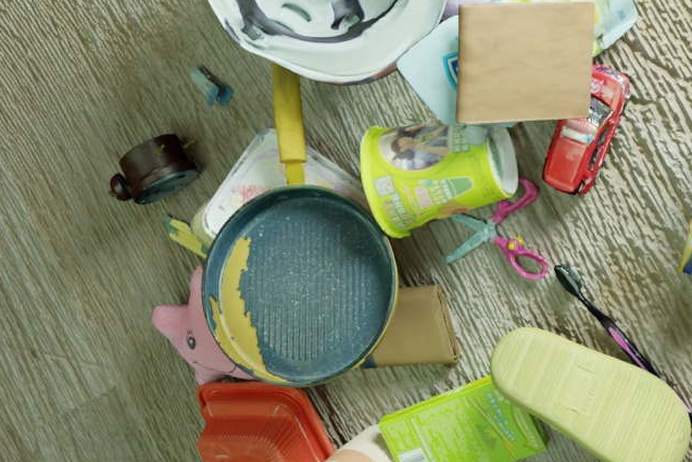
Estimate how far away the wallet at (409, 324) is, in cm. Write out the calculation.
Edge pixels: (367, 359), (458, 359)
Real size ≈ 9.6 cm
Size in pixels = 458 - 367 = 91 px
Focal length ≈ 1000 px
Distance = focal length × real size / size in pixels = 1000 × 9.6 / 91 = 105.5 cm
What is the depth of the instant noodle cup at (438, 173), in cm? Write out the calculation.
Edge pixels: (360, 178), (518, 178)
Real size ≈ 15.0 cm
Size in pixels = 518 - 360 = 158 px
Distance = focal length × real size / size in pixels = 1000 × 15.0 / 158 = 94.9 cm
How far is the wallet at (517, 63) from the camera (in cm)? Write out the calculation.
Edge pixels: (458, 63), (592, 63)
Real size ≈ 11.2 cm
Size in pixels = 592 - 458 = 134 px
Distance = focal length × real size / size in pixels = 1000 × 11.2 / 134 = 83.6 cm
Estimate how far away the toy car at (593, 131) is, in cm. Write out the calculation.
Edge pixels: (609, 67), (560, 191)
Real size ≈ 11.9 cm
Size in pixels = √((609 - 560)² + (191 - 67)²) = 133 px
Distance = focal length × real size / size in pixels = 1000 × 11.9 / 133 = 89.5 cm
